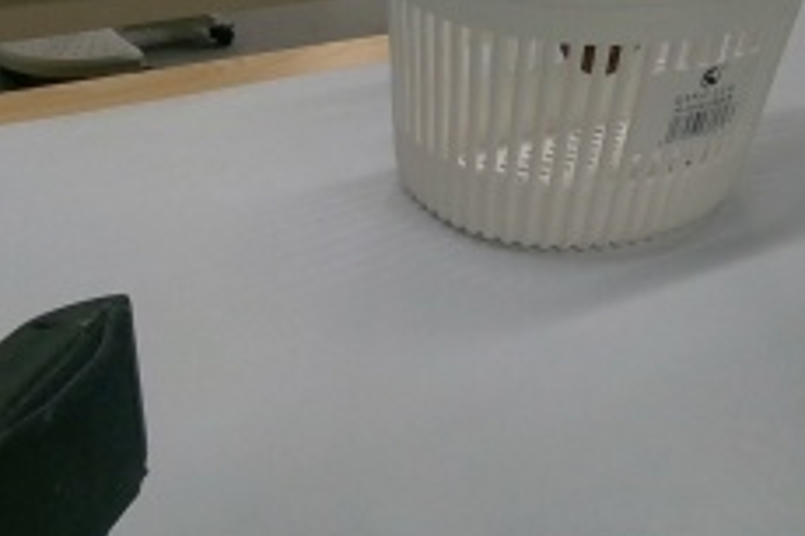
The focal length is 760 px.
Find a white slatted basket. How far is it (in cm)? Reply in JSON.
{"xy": [596, 89], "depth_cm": 24.5}
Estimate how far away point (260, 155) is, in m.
0.349
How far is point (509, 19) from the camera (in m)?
0.238
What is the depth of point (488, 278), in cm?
27.5
